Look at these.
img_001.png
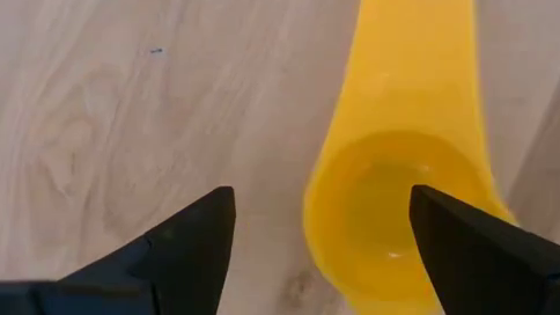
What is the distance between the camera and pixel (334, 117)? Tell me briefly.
Roughly 12.8 centimetres.
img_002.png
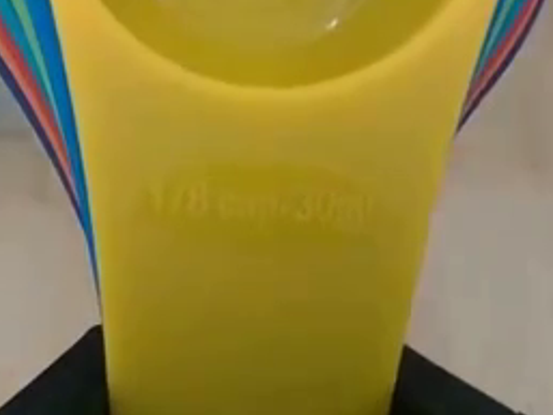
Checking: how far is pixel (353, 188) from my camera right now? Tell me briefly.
7.0 centimetres.
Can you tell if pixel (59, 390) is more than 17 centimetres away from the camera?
No.
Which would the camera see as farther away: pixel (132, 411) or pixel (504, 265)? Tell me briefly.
That would be pixel (504, 265).
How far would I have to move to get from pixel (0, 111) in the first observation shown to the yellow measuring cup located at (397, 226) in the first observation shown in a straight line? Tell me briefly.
Close to 16.3 centimetres.
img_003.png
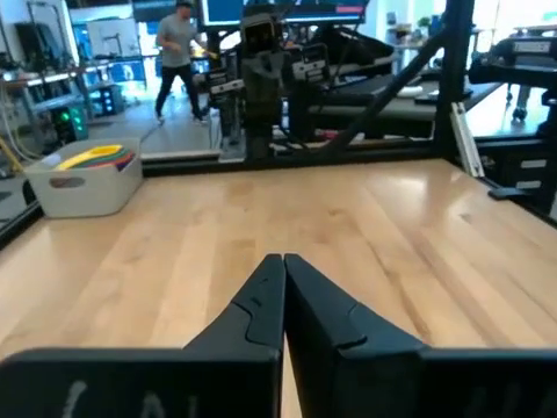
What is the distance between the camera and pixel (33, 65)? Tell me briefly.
Pixel (33, 65) sits about 364.2 centimetres away.
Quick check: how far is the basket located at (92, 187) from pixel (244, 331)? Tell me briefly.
About 56.7 centimetres, straight-line.
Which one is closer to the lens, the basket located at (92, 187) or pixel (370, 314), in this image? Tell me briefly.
Pixel (370, 314) sits closer.
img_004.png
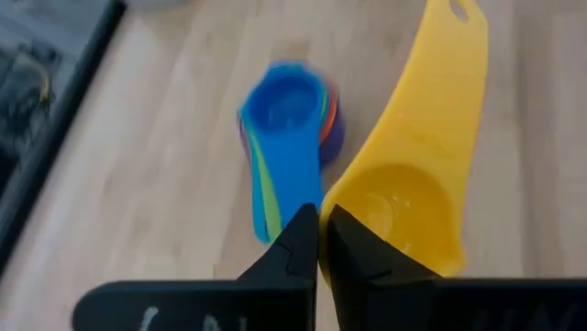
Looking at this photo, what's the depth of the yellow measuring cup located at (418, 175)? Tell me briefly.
I'd say 11.2 centimetres.
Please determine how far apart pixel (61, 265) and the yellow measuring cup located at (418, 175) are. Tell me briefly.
About 41.2 centimetres.
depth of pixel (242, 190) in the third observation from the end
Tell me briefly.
Somewhere near 6.7 centimetres.
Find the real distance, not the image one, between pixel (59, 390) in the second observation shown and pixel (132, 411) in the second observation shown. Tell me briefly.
I'd say 0.9 centimetres.
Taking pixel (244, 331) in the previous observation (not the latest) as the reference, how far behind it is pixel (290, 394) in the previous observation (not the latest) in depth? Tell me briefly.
Pixel (290, 394) in the previous observation (not the latest) is farther by 21.1 centimetres.
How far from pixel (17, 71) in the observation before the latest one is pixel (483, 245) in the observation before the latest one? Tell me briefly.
Around 439.8 centimetres.
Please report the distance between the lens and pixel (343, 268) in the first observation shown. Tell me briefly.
12.8 centimetres, roughly.
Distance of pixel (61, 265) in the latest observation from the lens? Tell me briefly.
Its depth is about 34.4 centimetres.
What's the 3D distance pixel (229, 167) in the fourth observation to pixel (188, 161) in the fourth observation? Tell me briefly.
I get 5.6 centimetres.
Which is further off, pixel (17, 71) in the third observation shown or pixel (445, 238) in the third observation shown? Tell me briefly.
Pixel (17, 71) in the third observation shown, by depth.
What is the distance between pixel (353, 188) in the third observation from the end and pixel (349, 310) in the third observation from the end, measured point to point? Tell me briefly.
Around 1.4 centimetres.
